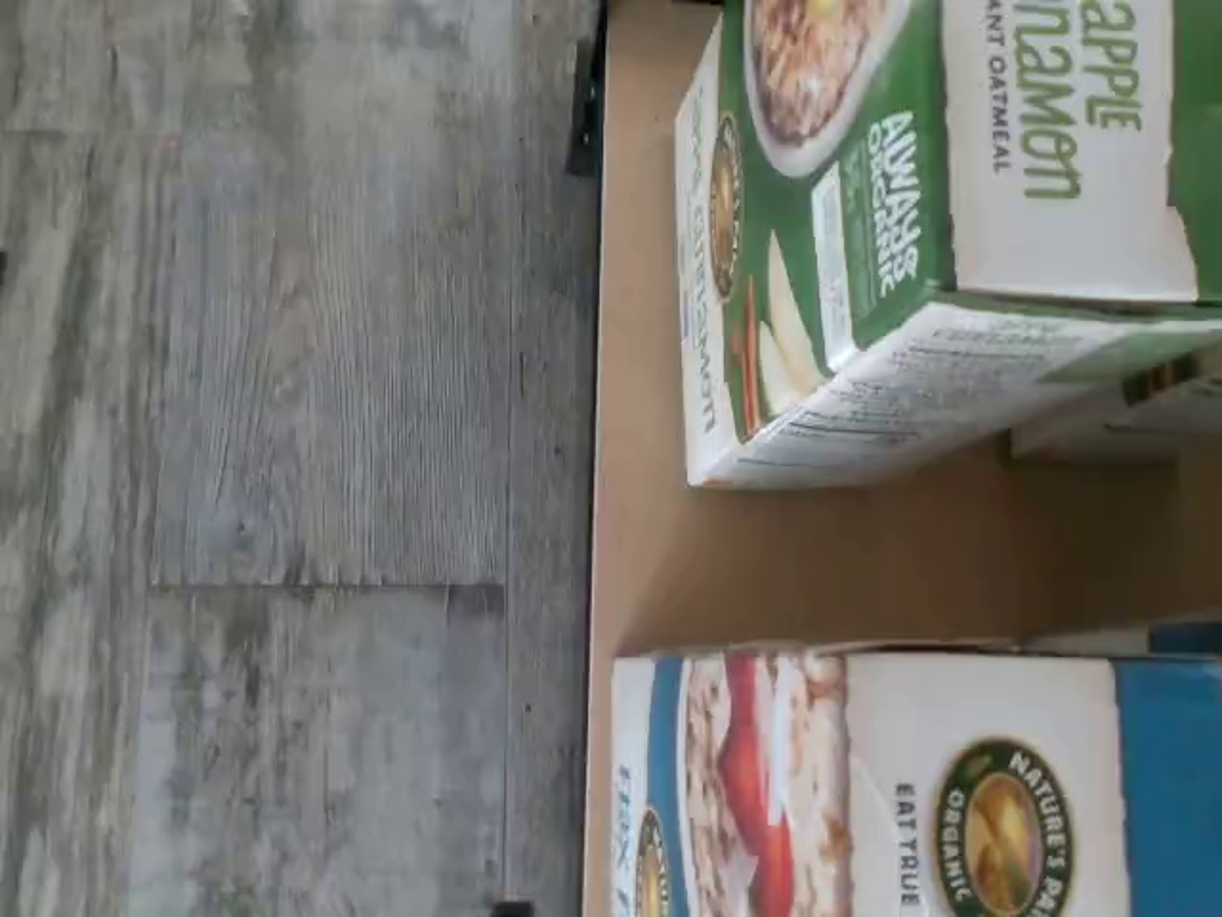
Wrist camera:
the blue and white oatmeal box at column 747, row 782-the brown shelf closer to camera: The blue and white oatmeal box.
